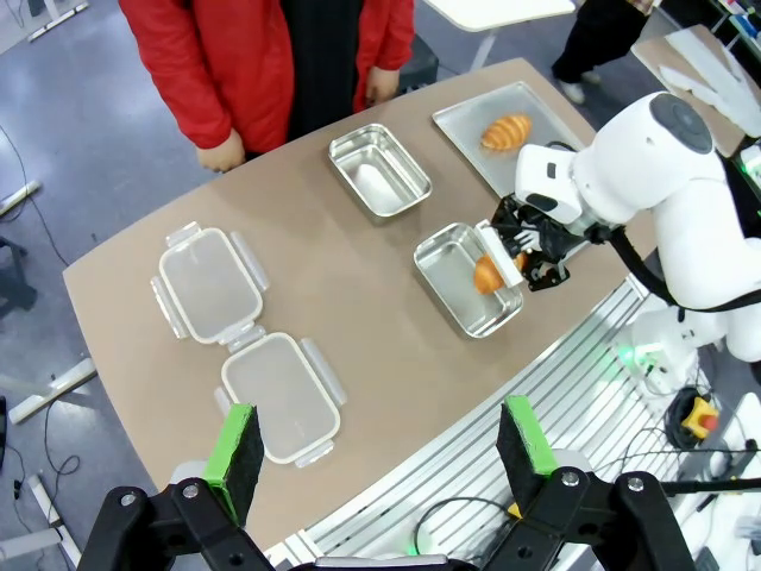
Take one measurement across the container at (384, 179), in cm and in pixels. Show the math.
Real size ≈ 18.2 cm
Opposite edges: (348, 133), (408, 209)
Apparent size = sqrt((408 - 348)^2 + (209 - 133)^2) = 97 px
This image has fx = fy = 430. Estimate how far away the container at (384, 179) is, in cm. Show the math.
Depth = focal length * real size / apparent size = 430 * 18.2 / 97 = 80.7 cm
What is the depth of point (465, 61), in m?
2.19
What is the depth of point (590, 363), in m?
0.89
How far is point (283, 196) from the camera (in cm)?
75.6
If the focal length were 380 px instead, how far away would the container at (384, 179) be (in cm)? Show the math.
Depth = focal length * real size / apparent size = 380 * 18.2 / 97 = 71.3 cm
